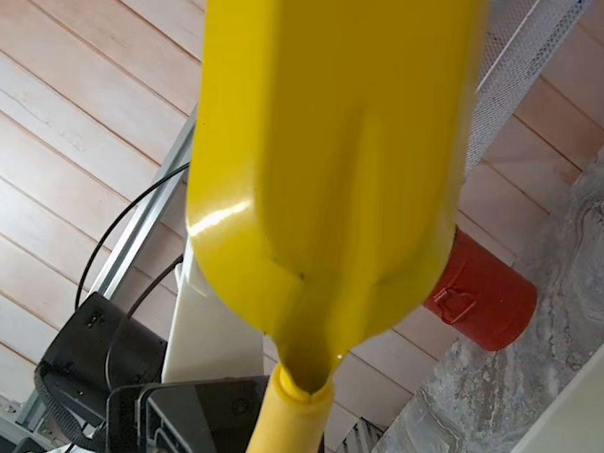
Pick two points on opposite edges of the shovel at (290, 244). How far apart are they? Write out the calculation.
True span: about 5.7 cm
Endpoints: (190, 231), (444, 264)
Span in the image = sqrt((444 - 190)^2 + (264 - 231)^2) = 256 px
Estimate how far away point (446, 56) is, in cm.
9.8
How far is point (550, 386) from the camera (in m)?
0.439
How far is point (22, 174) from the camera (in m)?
0.662
